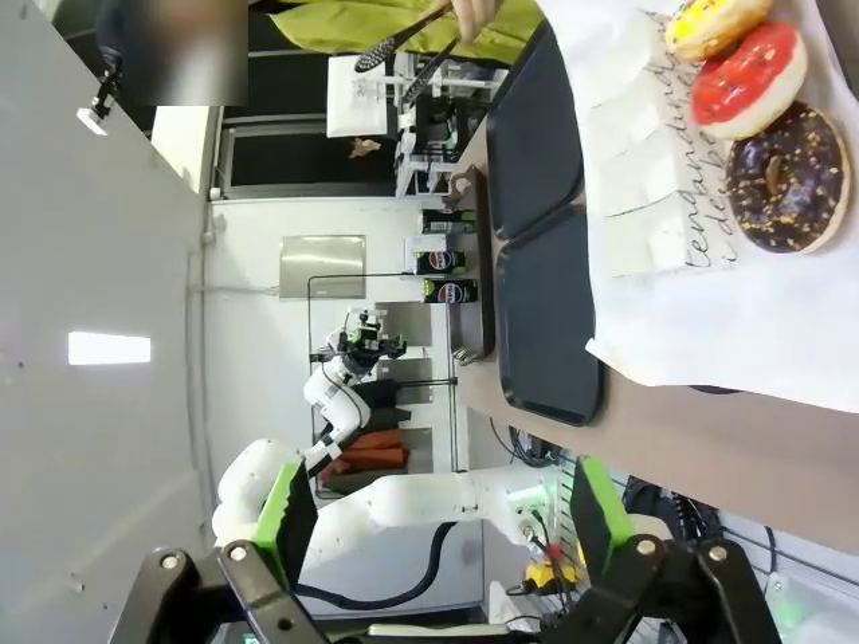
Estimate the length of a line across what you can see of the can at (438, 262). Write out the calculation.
Physical size ~ 10.7 cm
Edge pixels: (415, 262), (465, 262)
Size in the image = 465 - 415 = 50 px
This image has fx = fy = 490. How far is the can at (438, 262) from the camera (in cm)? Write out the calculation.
Distance from the camera = focal length * physical size / size in the image = 490 * 10.7 / 50 = 104.9 cm
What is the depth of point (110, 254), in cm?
289.9
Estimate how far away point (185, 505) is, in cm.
379.4
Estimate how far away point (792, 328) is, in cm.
24.6
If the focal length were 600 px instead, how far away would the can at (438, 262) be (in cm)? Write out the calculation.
Distance from the camera = focal length * physical size / size in the image = 600 * 10.7 / 50 = 128.4 cm
